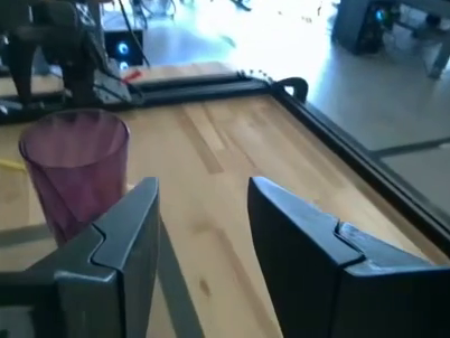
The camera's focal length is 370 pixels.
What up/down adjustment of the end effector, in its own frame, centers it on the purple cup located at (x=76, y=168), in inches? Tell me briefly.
It's 2.5 in down in the gripper's frame.
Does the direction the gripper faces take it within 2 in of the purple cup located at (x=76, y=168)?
no
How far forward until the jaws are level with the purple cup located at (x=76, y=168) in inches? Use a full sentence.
Projected onto the approach axis, the distance from the fingertips to the purple cup located at (x=76, y=168) comes to 5.9 in.
